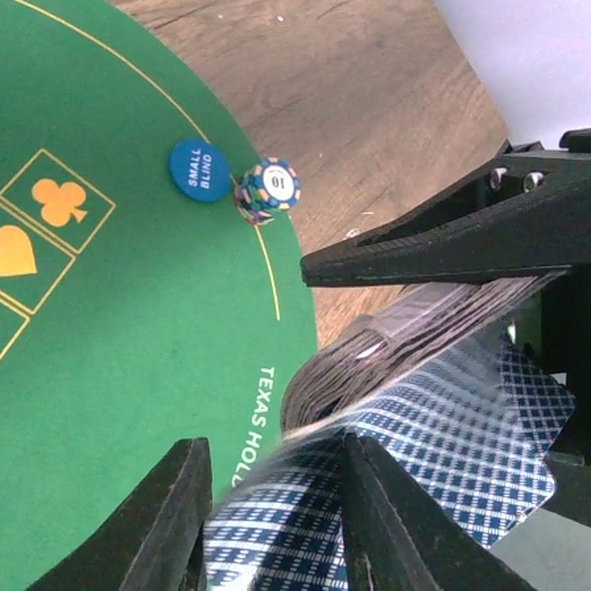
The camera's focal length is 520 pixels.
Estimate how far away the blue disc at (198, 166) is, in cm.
38.0
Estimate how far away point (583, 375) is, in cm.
14.2
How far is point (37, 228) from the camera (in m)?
0.303
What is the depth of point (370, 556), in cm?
7.4
